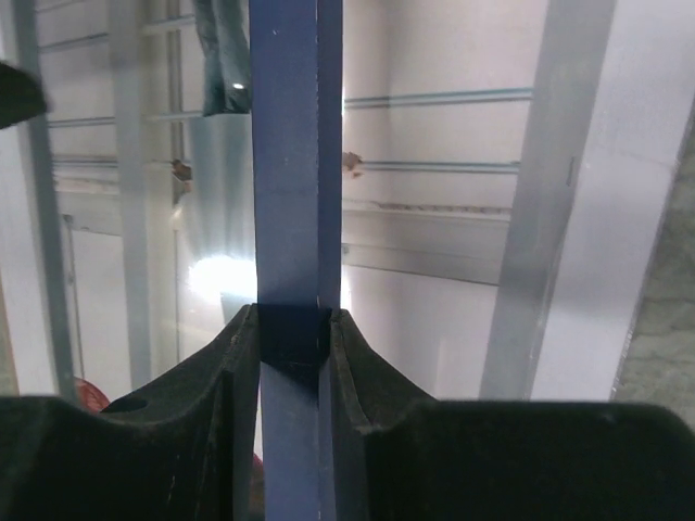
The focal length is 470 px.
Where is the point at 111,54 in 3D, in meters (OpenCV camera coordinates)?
(-0.101, -0.088, 0.192)

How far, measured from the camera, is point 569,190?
0.551 ft

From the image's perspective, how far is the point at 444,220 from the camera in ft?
0.59

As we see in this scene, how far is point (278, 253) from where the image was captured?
0.13 m

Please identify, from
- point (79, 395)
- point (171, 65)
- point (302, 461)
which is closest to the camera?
point (302, 461)

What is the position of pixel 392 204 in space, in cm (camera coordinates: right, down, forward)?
(1.7, -2.2, 18.4)

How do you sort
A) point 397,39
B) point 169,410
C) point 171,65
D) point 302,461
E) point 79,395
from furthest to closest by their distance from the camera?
point 79,395
point 171,65
point 397,39
point 302,461
point 169,410

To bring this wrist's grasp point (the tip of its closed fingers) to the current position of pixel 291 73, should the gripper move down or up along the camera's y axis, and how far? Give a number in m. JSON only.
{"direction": "up", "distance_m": 0.067}

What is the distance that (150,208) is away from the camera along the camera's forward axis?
210 millimetres

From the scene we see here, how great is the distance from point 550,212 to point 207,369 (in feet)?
0.44

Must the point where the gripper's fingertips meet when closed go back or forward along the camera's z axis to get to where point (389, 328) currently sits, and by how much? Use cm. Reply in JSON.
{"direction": "forward", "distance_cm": 5.1}

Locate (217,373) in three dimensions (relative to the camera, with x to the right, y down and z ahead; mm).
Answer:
(-25, 22, 88)

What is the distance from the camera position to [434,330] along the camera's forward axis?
0.20 m

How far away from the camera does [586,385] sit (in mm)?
187

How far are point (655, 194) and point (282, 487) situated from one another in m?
0.15

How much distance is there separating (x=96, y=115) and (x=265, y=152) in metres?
0.12

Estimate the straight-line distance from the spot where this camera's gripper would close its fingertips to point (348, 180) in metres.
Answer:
0.06

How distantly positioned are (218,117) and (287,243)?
0.09 metres

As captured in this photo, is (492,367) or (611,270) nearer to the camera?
(611,270)

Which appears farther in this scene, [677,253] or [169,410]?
[677,253]

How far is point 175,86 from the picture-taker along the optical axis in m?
0.19

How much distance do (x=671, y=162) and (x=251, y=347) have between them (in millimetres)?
146

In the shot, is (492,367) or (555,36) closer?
(555,36)

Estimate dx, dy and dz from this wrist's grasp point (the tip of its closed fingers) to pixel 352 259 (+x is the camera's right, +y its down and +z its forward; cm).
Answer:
(1.8, -1.8, 4.6)

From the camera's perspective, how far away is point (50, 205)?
0.22 m

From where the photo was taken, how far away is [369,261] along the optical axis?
0.19 metres

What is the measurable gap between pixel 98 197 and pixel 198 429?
0.19 m
